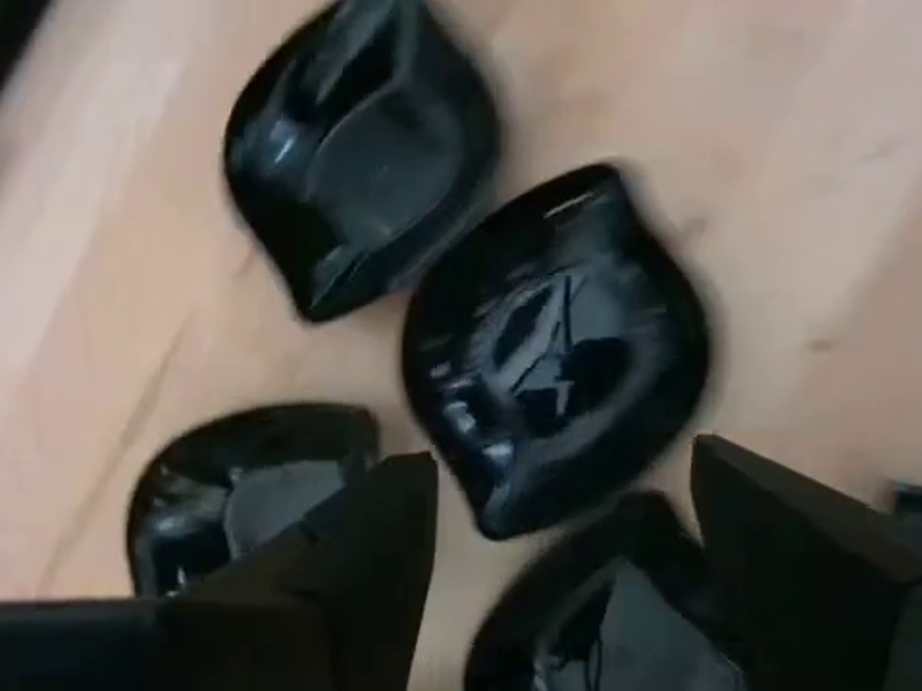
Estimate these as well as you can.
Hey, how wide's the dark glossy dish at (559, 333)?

about 0.084 metres

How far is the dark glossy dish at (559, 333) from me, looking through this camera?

about 0.171 metres

